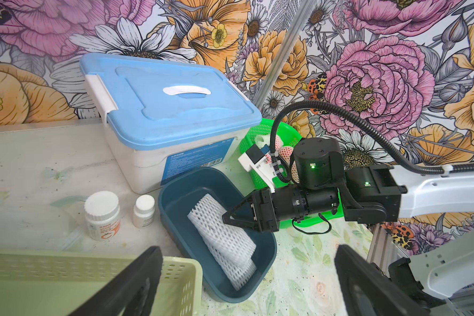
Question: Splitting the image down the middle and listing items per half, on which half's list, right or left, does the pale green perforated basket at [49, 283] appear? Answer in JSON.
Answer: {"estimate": "left"}

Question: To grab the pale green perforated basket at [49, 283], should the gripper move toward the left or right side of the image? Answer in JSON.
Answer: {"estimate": "left"}

